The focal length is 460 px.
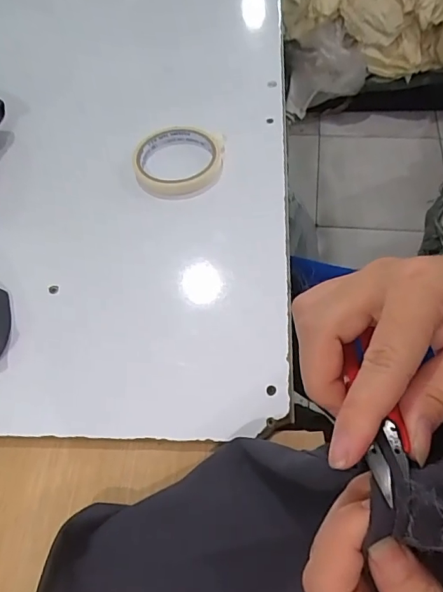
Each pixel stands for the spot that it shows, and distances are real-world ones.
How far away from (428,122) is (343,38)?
1.324 ft

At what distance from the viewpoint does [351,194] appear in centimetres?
145.1

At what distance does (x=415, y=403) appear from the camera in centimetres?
18.4

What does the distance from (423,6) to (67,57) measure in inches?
39.21

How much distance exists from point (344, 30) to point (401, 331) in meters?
1.639

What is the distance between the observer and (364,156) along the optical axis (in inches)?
59.47

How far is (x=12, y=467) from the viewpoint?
362mm

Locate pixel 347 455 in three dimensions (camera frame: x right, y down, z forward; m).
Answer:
(0.046, 0.058, 0.169)

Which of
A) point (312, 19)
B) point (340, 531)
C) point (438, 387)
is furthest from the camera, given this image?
point (312, 19)

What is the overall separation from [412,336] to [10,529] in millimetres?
312

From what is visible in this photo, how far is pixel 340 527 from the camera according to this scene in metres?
0.167

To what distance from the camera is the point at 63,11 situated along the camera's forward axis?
3.164 ft

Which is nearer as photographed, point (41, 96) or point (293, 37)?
point (41, 96)

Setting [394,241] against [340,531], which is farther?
[394,241]

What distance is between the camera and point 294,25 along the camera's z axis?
59.37 inches

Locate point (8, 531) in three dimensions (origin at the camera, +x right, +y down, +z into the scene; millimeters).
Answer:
(-151, 166, 337)

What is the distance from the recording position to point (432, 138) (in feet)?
4.978

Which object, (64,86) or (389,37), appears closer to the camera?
(64,86)

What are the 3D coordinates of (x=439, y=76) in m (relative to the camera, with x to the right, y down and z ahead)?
(0.724, -0.729, 1.495)

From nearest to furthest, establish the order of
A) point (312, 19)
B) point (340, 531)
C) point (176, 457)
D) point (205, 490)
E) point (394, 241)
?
point (340, 531) < point (205, 490) < point (176, 457) < point (394, 241) < point (312, 19)

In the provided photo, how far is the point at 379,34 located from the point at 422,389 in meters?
1.537

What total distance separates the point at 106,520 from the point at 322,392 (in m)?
0.201

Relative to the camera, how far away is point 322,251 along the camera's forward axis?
1326mm
